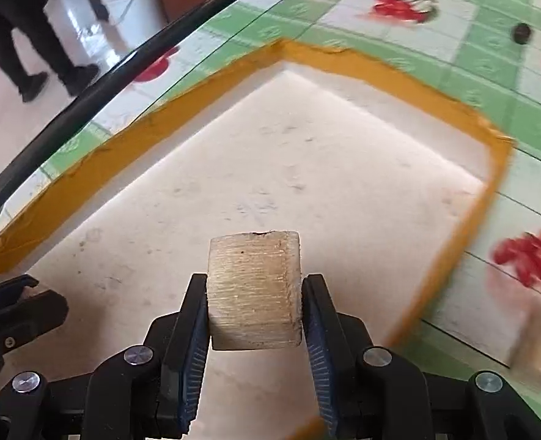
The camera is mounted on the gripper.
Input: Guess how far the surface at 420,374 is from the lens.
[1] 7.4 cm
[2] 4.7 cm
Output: [1] 7.4 cm
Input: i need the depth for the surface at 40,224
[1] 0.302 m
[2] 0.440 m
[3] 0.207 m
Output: [3] 0.207 m
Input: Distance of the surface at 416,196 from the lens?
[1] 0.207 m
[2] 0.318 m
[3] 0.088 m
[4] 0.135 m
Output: [1] 0.207 m
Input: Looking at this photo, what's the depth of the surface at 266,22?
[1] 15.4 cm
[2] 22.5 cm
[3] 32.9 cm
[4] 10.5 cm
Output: [3] 32.9 cm
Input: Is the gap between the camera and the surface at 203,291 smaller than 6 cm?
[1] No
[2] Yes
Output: [1] No
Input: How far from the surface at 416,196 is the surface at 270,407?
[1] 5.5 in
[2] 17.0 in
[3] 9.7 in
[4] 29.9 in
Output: [1] 5.5 in
